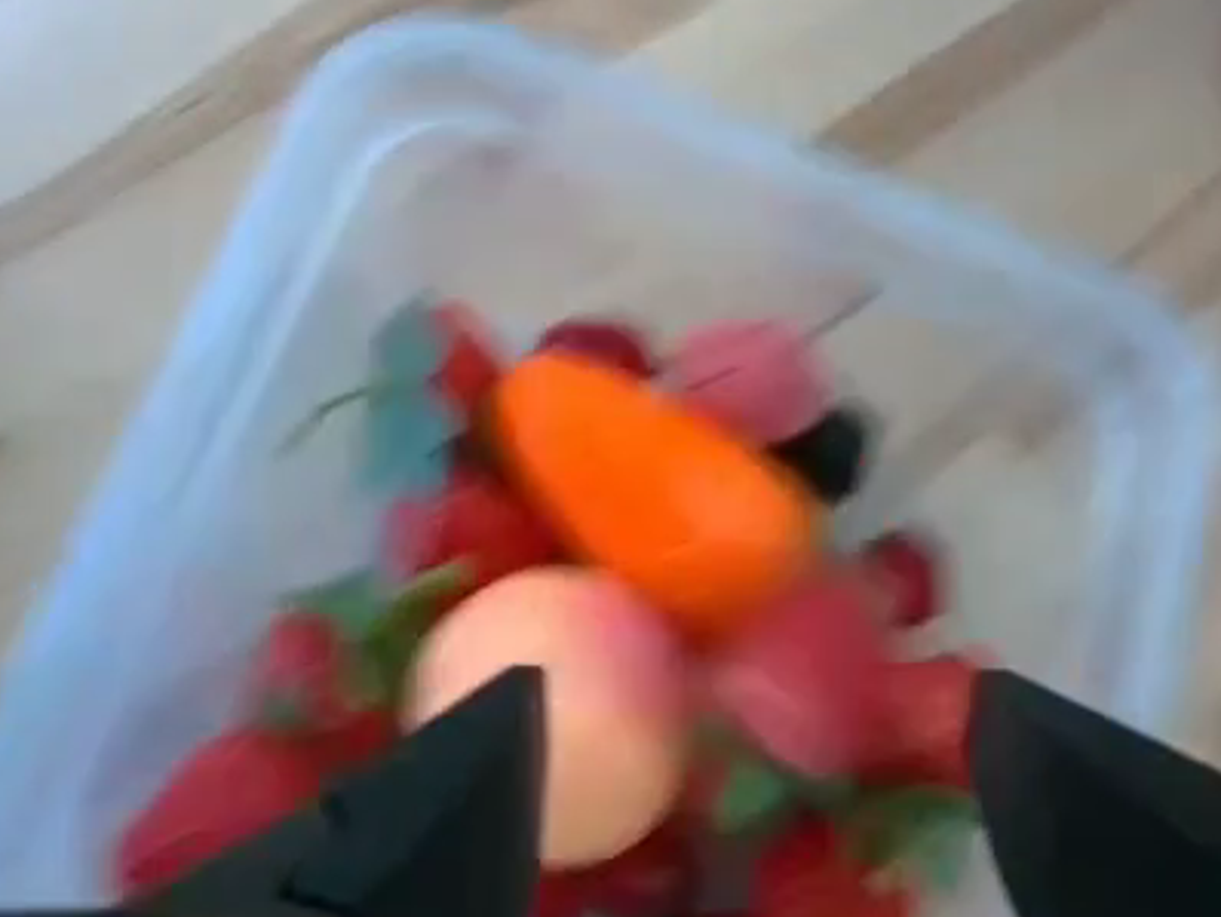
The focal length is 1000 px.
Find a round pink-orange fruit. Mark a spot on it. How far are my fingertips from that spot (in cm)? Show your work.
Where the fingertips would meet: pixel (763, 711), depth ≈ 11.0 cm
Round pink-orange fruit: pixel (572, 697), depth ≈ 19.5 cm
Ahead = object depth - fingertip depth = 19.5 - 11.0 = 8.5 cm
Right of the fingertips ≈ -3.0 cm
Down from the fingertips ≈ 1.2 cm
Total distance = √(ahead² + right² + down²) = √(8.5² + (-3.0)² + 1.2²) = 9.1 cm
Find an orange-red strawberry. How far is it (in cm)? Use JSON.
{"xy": [486, 529], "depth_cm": 21.4}
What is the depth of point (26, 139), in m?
0.258
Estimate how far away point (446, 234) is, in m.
0.260
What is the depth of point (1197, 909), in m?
0.068
